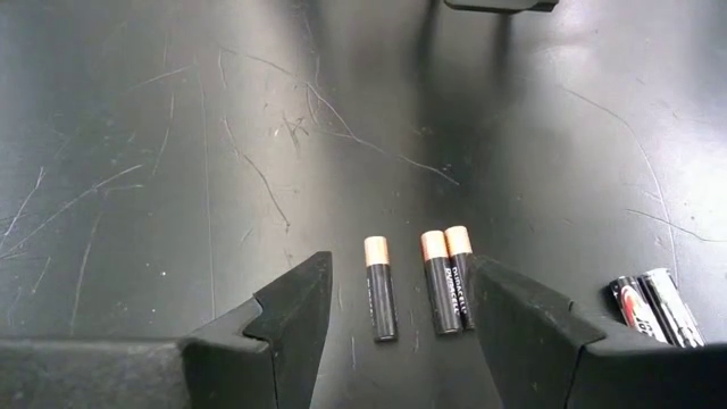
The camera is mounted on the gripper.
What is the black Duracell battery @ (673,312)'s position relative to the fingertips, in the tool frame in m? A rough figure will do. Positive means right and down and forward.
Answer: +0.12, +0.04, +0.03
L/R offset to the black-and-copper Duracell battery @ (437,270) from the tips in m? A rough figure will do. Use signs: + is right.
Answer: +0.02
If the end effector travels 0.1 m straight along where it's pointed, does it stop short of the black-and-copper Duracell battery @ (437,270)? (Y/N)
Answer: N
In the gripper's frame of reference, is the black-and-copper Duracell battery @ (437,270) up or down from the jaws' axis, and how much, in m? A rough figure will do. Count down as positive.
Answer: +0.03
